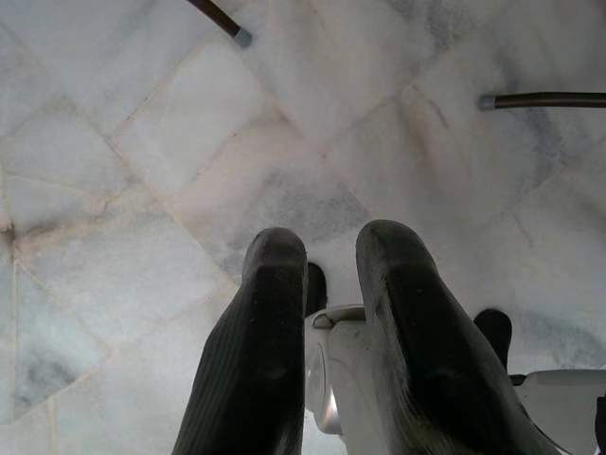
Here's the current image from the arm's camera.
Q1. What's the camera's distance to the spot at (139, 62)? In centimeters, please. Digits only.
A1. 63.5

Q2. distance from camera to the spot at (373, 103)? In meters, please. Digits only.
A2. 0.650

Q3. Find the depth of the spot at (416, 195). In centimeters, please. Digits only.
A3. 65.3

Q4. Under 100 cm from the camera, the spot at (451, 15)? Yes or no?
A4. yes

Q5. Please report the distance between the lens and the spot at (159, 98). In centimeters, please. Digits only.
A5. 63.7

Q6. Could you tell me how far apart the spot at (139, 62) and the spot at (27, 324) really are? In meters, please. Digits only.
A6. 0.470

